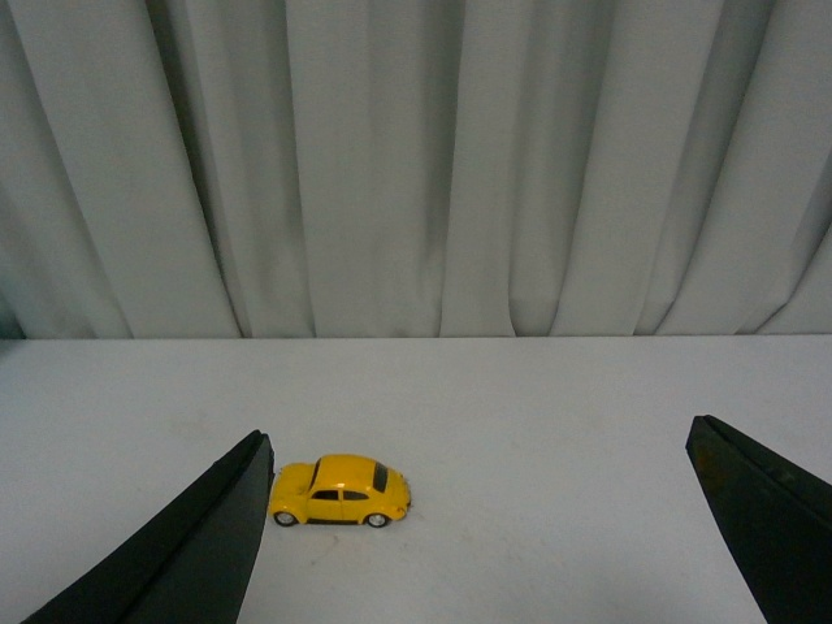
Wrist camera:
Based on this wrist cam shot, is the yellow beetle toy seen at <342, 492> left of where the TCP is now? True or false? True.
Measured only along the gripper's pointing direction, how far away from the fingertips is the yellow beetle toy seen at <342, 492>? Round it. 16 centimetres.
